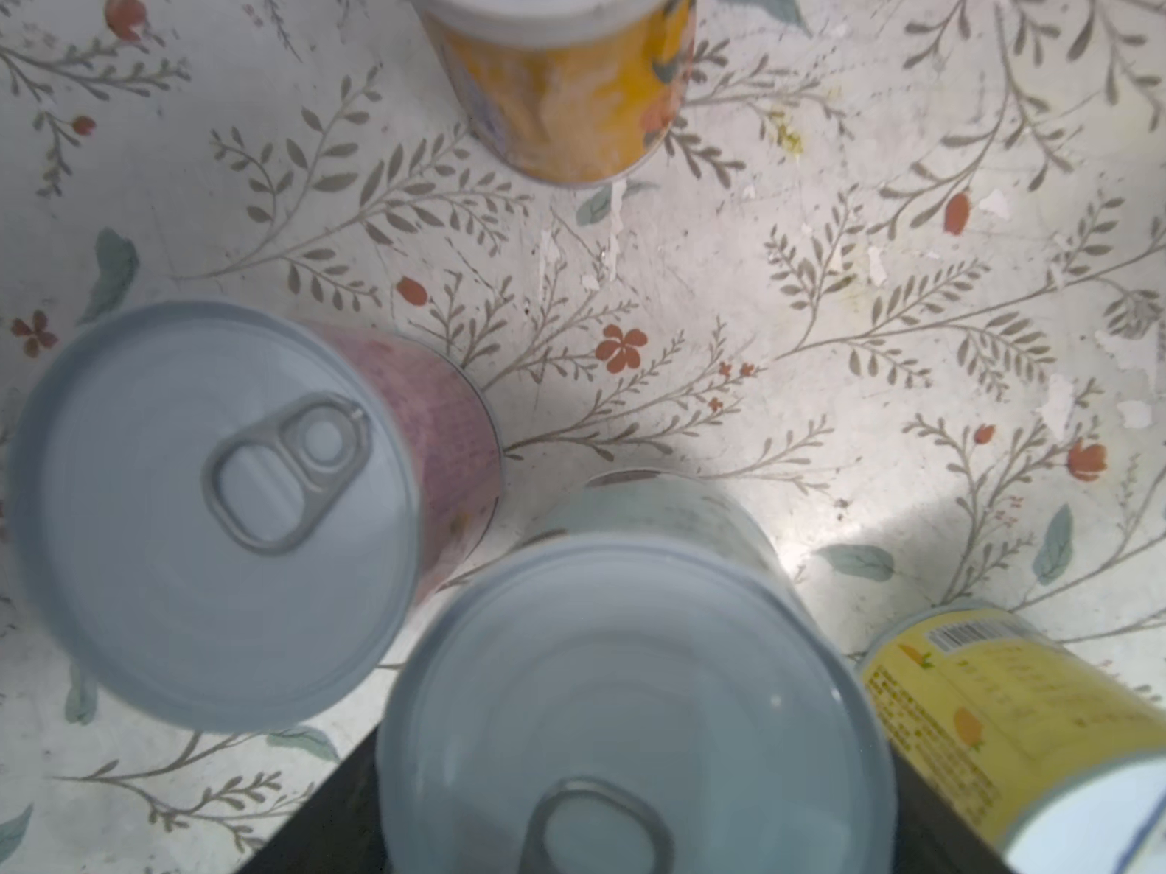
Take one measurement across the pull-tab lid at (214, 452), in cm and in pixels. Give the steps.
Actual size ≈ 7.5 cm
Endpoints: (209, 729), (218, 303)
Apparent size = √((218 − 209)² + (729 − 303)²) = 426 px
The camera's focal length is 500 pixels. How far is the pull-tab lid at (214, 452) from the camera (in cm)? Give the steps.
Distance from the camera = focal length × actual size ÷ apparent size = 500 × 7.5 ÷ 426 = 8.8 cm
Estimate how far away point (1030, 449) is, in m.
0.150
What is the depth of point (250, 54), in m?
0.137
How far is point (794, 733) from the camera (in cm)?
7.1
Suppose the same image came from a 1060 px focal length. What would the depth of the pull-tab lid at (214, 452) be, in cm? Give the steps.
Distance from the camera = focal length × actual size ÷ apparent size = 1060 × 7.5 ÷ 426 = 18.7 cm
